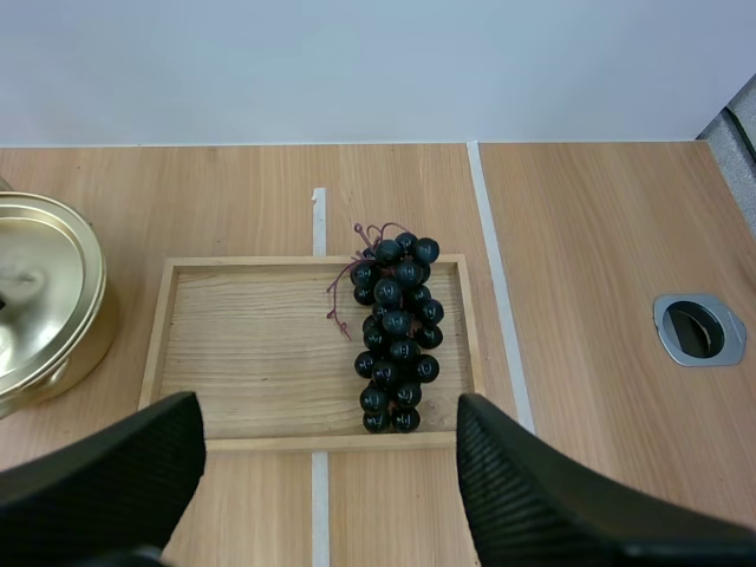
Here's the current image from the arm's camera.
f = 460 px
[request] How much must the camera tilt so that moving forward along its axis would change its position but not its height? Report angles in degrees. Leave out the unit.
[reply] 64
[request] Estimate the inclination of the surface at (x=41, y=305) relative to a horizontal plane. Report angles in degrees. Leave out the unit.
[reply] 9
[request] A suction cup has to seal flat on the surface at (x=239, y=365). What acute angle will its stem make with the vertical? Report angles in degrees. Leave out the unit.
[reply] 0
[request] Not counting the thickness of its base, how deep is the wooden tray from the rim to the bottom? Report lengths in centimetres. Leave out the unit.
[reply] 1.5
